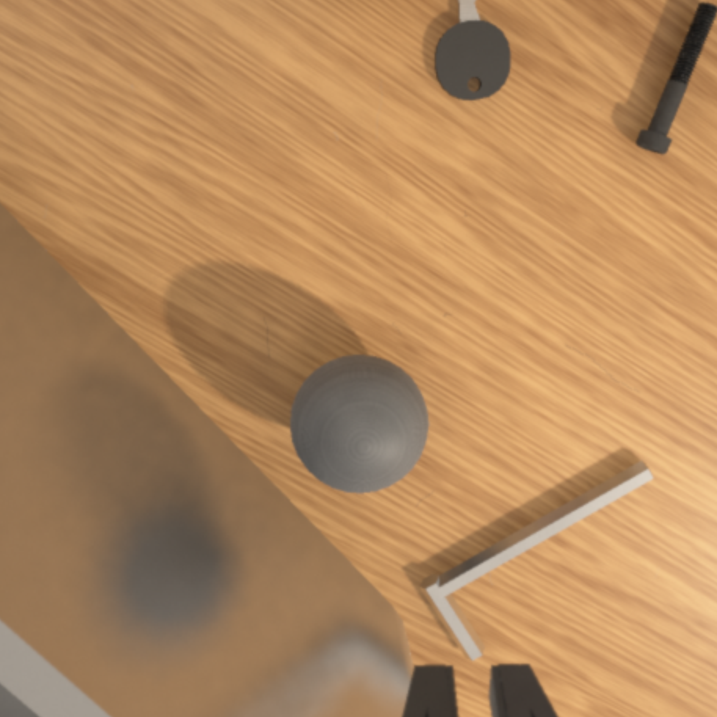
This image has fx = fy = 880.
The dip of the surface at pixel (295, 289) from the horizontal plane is 0°.
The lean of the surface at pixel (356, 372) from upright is 25°.
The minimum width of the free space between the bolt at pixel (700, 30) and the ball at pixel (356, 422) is 4 inches.
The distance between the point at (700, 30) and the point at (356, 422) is 6 inches.
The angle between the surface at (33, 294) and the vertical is 0°.
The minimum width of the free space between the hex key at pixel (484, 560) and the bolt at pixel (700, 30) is 4 inches.
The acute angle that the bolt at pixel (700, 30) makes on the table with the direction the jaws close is 70°.
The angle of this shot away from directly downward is 15°.
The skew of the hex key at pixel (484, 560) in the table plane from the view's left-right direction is 31°.
